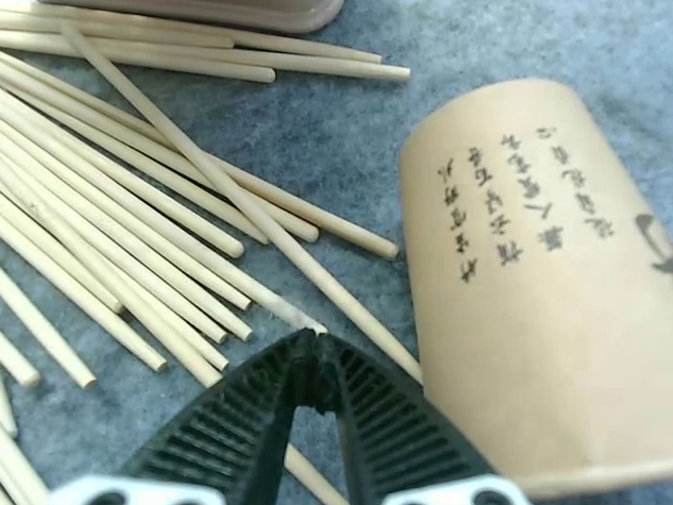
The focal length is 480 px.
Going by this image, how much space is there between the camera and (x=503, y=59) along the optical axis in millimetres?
179

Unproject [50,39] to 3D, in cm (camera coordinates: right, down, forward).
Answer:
(-11.5, -8.6, 19.5)

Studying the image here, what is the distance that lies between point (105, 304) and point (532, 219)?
0.439 feet

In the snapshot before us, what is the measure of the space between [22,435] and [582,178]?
0.578 feet

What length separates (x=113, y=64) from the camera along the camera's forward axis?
0.195 metres

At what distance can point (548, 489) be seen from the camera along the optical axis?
0.250 ft

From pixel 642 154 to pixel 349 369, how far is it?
0.422ft

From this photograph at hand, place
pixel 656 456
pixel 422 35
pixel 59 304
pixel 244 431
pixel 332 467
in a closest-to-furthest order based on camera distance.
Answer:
1. pixel 656 456
2. pixel 244 431
3. pixel 332 467
4. pixel 59 304
5. pixel 422 35

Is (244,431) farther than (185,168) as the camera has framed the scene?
No

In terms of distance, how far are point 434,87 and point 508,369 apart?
0.123m

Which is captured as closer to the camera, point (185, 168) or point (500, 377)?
point (500, 377)

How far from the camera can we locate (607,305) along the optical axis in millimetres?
83

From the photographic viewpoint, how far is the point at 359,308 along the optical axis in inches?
5.89

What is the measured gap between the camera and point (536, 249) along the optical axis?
0.092 meters

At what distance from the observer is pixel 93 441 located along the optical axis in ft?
0.495

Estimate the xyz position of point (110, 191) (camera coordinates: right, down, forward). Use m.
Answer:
(-0.080, -0.021, 0.172)

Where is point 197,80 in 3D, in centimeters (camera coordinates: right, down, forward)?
(-5.4, -6.7, 19.0)

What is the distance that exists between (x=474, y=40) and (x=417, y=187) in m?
0.095

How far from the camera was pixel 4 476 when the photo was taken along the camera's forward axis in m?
0.144

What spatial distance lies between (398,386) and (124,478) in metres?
0.054

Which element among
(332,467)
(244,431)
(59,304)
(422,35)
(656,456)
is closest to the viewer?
(656,456)

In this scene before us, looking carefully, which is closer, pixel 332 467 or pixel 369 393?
pixel 369 393

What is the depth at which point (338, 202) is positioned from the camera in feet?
0.548
